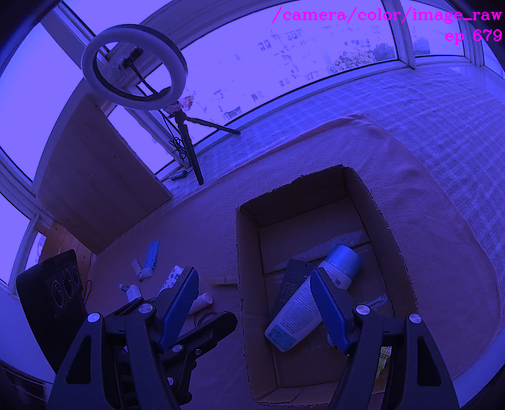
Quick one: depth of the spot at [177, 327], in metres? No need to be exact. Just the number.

0.08

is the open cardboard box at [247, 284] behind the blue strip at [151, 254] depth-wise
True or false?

false

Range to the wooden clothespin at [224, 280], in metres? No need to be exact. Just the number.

0.29

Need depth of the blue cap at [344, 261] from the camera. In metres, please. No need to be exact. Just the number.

0.20

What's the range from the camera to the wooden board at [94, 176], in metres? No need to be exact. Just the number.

0.44

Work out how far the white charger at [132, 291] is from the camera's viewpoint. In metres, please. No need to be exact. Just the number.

0.37

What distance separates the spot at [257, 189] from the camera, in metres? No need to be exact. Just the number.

0.37

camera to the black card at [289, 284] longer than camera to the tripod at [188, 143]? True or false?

false

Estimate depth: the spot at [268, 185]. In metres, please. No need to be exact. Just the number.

0.36

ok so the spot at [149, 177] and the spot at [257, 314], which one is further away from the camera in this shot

spot at [149, 177]

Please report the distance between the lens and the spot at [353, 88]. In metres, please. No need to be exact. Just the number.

0.42

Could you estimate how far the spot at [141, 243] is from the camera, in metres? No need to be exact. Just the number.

0.49

